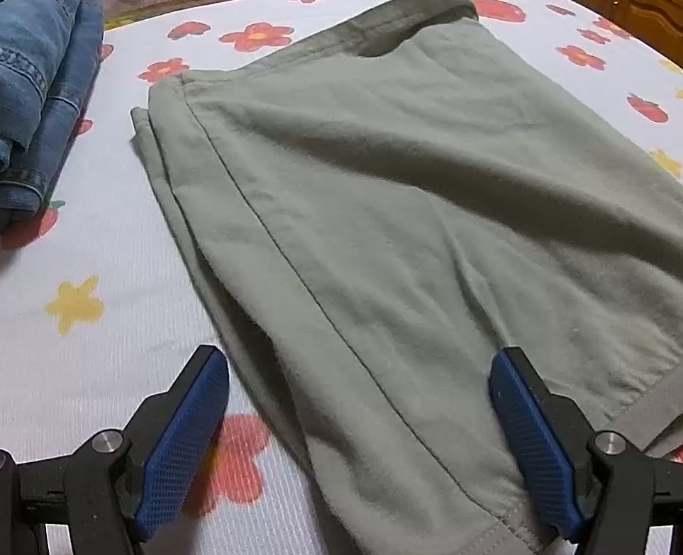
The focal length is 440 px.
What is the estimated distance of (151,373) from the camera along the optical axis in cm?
11.9

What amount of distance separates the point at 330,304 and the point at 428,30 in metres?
0.193

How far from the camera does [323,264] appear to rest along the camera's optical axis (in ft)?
0.431

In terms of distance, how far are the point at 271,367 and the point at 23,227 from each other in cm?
13.3

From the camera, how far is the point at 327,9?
0.986ft

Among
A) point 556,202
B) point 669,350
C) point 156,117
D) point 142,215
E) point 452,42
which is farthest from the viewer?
point 452,42

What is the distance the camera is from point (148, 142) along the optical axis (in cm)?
17.8

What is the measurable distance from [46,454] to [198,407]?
2.29 inches

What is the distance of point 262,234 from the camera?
5.48 inches

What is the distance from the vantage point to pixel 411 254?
135mm

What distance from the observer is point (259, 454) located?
106 millimetres

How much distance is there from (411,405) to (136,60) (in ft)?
0.916

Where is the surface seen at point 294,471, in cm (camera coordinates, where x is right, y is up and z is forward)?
(-1.2, -4.9, 10.4)

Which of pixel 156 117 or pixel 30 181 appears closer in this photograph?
pixel 30 181

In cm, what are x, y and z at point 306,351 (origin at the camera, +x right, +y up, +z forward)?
(-0.9, -1.9, 11.1)

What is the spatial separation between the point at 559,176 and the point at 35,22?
0.241 m

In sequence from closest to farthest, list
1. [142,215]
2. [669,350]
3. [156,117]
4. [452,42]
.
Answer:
[669,350], [142,215], [156,117], [452,42]

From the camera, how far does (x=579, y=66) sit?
257mm

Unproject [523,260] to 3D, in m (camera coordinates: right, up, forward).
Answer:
(0.058, 0.005, 0.131)

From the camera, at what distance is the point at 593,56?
27.4 centimetres

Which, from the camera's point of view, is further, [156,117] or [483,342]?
[156,117]

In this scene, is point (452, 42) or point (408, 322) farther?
point (452, 42)

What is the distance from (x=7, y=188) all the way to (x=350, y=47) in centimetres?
19.2
